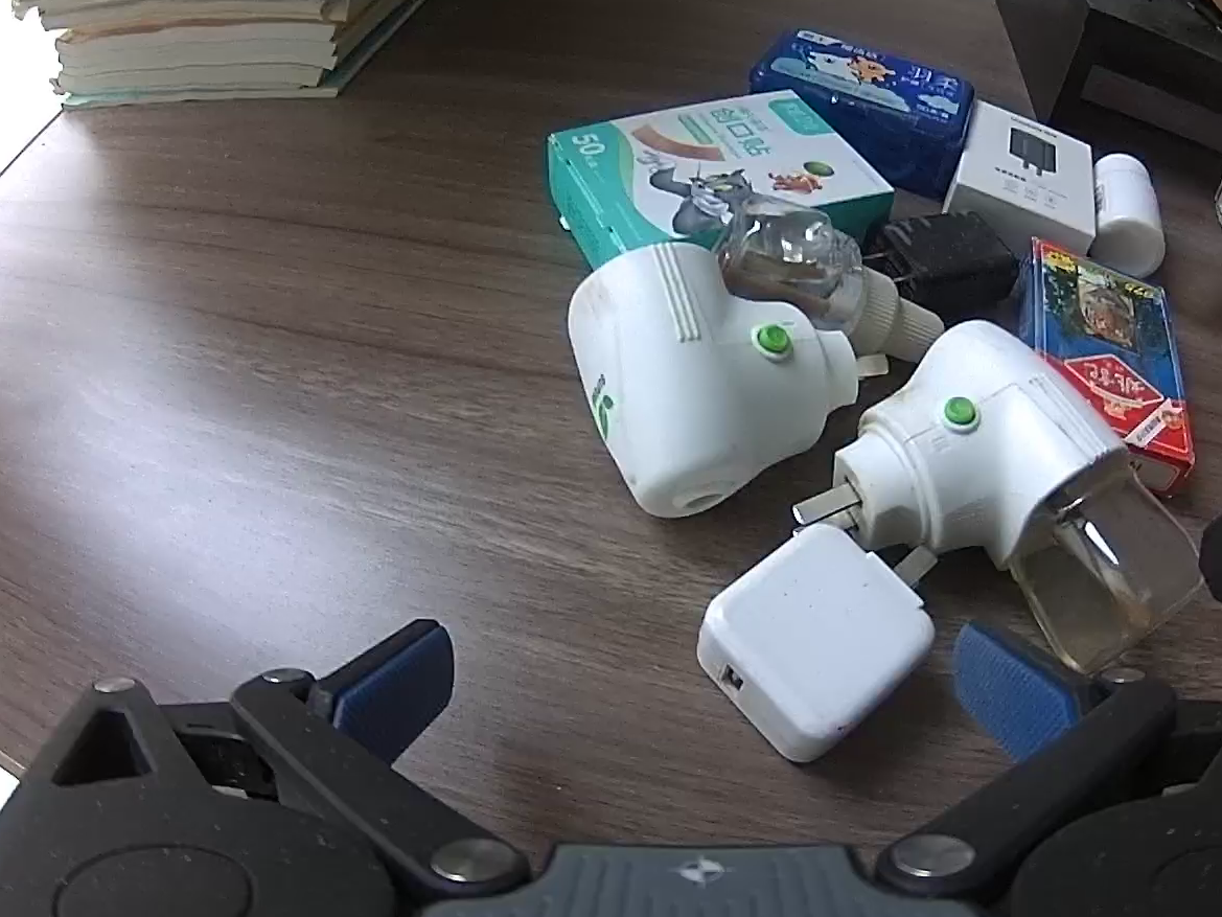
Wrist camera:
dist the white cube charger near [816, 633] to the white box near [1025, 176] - 20.8 cm
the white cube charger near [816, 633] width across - 4.6 cm
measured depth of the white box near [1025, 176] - 27.2 cm
